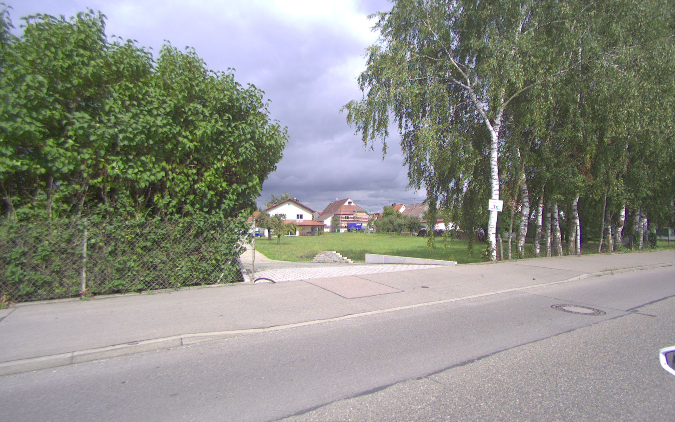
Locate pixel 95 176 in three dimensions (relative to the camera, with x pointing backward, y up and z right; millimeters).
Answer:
(-6578, 680, -4641)

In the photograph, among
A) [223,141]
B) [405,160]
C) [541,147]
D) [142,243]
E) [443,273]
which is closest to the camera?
[142,243]

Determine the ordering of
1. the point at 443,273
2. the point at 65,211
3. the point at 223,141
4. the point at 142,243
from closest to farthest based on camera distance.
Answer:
the point at 65,211 < the point at 142,243 < the point at 223,141 < the point at 443,273

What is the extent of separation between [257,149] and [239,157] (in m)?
0.41

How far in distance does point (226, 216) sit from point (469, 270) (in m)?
6.35

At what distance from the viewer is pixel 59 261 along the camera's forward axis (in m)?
5.60

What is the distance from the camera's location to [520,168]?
1320cm

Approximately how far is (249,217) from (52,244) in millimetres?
3226

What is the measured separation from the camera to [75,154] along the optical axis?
217 inches

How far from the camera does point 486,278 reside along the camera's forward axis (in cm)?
822

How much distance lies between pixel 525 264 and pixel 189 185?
9432mm

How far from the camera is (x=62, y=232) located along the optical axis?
18.2 ft

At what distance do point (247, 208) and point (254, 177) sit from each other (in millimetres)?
737

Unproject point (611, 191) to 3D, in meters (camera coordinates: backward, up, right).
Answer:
(-16.37, 1.02, 12.85)

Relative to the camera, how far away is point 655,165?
17.4 meters

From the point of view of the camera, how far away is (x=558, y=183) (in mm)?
12432

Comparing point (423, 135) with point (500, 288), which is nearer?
point (500, 288)

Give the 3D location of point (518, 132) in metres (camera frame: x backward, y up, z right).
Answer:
(-13.73, 3.08, 7.08)

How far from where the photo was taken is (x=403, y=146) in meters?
14.6

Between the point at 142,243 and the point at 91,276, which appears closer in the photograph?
the point at 91,276

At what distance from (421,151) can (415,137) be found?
7.97 feet

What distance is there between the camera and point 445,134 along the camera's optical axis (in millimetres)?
12282

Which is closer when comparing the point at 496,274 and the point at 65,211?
the point at 65,211
